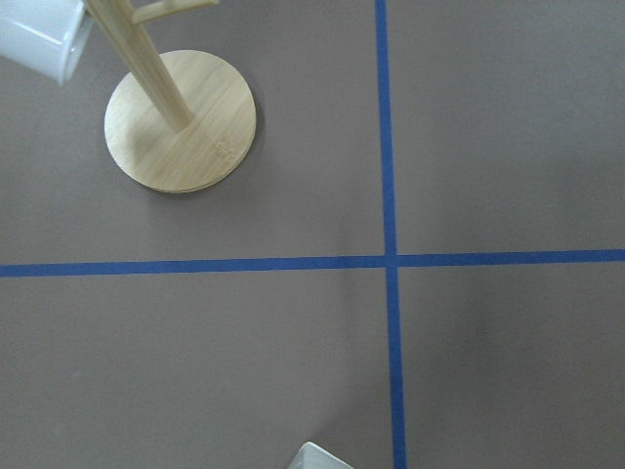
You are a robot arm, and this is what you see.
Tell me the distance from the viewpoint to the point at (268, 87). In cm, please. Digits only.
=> 43.2
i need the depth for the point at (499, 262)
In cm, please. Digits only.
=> 39.4
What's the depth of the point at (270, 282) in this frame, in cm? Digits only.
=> 39.2
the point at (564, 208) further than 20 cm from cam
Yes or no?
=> Yes.
